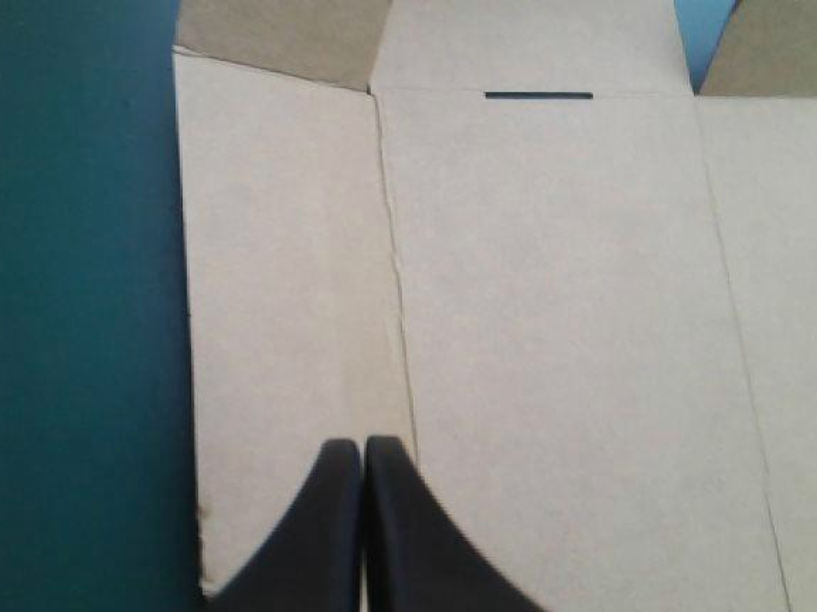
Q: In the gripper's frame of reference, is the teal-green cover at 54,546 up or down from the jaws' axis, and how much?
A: Down by 11.4 centimetres
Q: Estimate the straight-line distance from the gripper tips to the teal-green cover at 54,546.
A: Approximately 20.7 centimetres
